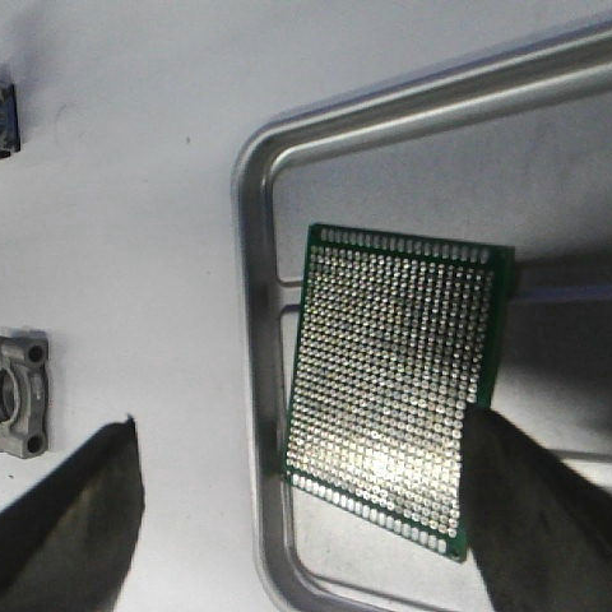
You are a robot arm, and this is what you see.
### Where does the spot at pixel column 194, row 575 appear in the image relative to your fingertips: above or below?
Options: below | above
below

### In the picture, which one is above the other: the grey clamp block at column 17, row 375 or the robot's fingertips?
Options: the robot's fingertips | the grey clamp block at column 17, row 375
the grey clamp block at column 17, row 375

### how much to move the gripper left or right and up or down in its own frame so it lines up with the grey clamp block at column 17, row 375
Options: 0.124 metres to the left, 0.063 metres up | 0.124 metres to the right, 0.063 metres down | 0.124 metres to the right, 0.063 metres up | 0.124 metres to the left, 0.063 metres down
0.124 metres to the left, 0.063 metres down

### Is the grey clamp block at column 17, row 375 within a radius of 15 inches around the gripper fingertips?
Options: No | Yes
Yes

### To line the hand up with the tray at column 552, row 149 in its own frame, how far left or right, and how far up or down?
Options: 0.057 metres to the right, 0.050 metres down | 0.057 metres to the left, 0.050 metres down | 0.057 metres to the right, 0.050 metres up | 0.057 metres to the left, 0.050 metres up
0.057 metres to the right, 0.050 metres up

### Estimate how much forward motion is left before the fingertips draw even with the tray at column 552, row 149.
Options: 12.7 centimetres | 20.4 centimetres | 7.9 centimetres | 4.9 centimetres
4.9 centimetres

